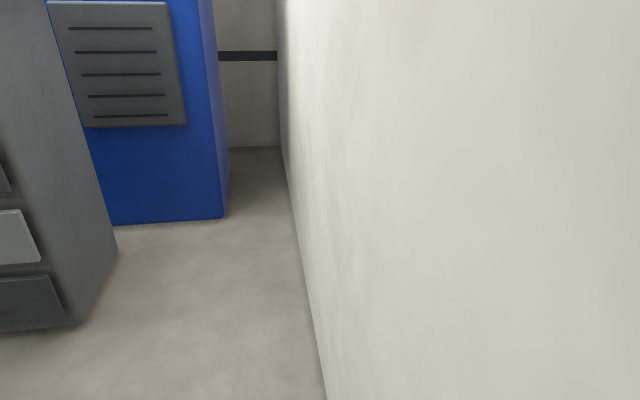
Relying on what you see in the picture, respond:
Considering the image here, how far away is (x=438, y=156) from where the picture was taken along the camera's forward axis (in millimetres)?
489

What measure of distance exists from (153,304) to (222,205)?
97.0 cm

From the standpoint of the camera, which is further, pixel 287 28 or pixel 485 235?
pixel 287 28

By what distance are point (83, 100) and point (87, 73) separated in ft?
0.622

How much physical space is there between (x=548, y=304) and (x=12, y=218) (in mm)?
2045

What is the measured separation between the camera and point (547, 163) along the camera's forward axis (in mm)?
303

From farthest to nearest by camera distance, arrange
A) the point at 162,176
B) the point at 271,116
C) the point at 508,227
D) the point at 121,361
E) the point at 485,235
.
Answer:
the point at 271,116, the point at 162,176, the point at 121,361, the point at 485,235, the point at 508,227

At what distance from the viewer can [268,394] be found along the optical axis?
1755 millimetres

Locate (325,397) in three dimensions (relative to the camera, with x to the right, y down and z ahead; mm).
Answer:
(25, 906, 1746)

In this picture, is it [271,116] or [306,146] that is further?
[271,116]

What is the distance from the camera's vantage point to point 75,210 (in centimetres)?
208.0

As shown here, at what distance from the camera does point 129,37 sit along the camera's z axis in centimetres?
229.0

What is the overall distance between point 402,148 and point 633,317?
0.410 metres

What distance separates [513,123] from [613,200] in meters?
0.117

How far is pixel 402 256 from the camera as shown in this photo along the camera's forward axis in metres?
0.644

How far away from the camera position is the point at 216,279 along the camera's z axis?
2433 mm

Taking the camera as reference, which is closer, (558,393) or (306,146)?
(558,393)

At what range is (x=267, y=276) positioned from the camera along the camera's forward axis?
2.466 m

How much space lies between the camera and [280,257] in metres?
2.640

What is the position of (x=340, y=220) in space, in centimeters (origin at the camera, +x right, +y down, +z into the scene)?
(6.3, 6.3, 116.3)

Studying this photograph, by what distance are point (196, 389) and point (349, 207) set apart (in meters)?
1.313

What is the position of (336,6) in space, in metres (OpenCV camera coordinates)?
(0.045, -0.523, 1.029)

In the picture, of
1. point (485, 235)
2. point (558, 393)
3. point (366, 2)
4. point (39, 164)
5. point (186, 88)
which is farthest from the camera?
point (186, 88)
